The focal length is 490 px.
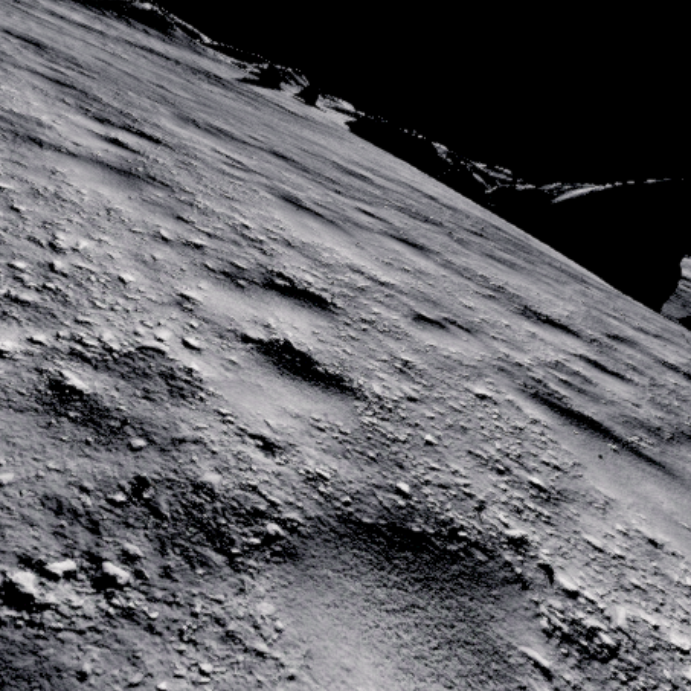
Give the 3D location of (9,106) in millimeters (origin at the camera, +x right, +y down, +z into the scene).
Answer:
(-3465, -2479, 4577)

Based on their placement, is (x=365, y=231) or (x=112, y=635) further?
(x=365, y=231)

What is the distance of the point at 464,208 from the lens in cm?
1633

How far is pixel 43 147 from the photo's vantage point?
393 centimetres

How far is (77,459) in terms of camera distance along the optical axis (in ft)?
4.87

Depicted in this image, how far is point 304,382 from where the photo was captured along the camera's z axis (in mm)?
2540

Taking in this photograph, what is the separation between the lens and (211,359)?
232cm

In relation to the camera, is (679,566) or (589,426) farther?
(589,426)

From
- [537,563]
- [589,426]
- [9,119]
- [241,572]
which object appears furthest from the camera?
[9,119]

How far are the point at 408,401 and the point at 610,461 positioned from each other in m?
1.54

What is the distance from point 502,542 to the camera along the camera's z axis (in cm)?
216

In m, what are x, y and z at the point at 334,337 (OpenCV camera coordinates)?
(-0.08, -0.06, 3.20)

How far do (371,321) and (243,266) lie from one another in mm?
1058

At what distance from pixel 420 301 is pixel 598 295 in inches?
308

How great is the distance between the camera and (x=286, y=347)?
2781mm

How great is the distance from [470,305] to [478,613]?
4.11 m

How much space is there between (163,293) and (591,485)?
2.67 m

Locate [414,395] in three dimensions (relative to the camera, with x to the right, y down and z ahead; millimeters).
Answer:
(391, 291, 2982)

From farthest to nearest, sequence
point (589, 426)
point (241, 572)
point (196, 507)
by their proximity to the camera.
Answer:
point (589, 426) → point (196, 507) → point (241, 572)

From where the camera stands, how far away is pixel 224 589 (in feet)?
4.50

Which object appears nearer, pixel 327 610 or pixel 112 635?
pixel 112 635

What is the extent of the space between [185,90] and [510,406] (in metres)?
13.9

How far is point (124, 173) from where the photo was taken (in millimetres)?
4290
